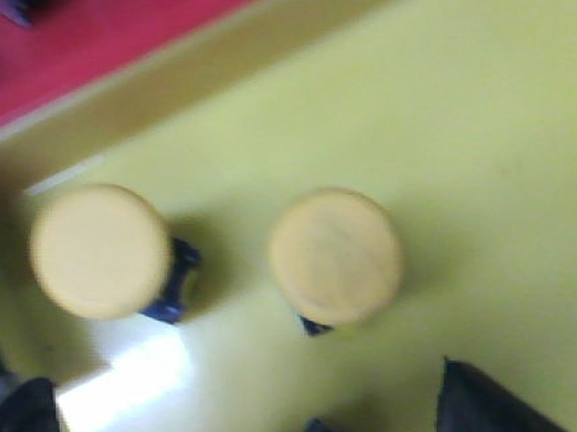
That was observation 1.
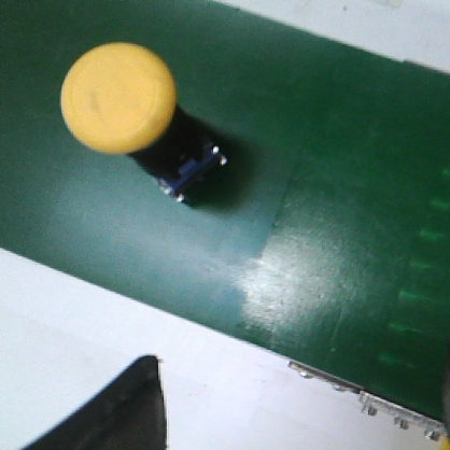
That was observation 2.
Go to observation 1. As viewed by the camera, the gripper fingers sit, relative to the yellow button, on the right.
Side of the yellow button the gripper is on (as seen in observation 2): right
